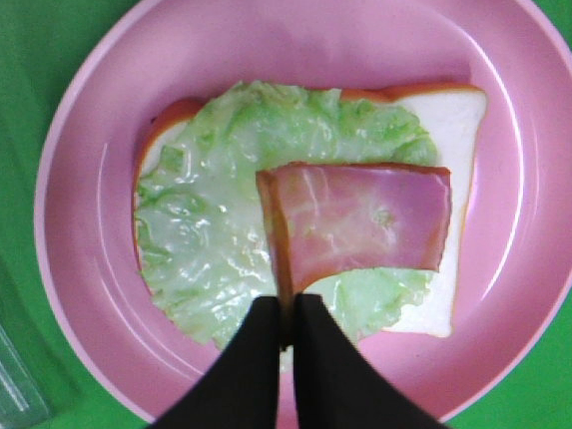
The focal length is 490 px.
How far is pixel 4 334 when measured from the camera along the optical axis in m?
0.206

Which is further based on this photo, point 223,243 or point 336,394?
point 223,243

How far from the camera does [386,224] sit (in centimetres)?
18.4

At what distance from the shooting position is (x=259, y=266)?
0.614 ft

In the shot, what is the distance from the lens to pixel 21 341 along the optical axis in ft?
0.685

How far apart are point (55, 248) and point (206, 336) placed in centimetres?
6.6

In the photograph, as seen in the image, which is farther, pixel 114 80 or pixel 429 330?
pixel 429 330

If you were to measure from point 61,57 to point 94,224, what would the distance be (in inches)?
2.40

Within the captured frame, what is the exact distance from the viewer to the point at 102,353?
18.8 cm

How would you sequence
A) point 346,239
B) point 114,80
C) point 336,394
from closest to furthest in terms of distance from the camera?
point 336,394 → point 114,80 → point 346,239

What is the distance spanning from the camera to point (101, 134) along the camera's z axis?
0.168m

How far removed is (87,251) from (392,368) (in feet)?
0.484

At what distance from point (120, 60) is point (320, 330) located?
11.0 cm

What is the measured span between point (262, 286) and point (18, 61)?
0.393ft

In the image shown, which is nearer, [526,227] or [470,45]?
[470,45]

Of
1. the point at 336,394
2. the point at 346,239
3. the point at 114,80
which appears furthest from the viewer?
the point at 346,239

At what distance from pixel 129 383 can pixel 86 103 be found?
0.108 m

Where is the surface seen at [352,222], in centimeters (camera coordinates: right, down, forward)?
(2.4, 0.3, 17.9)

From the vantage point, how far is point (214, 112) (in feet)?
0.542

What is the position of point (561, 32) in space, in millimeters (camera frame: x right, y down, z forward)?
(115, -76, 207)

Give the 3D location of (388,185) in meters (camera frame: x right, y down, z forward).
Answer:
(0.038, -0.011, 0.180)

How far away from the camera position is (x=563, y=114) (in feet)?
0.620

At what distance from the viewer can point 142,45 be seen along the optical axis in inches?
6.19
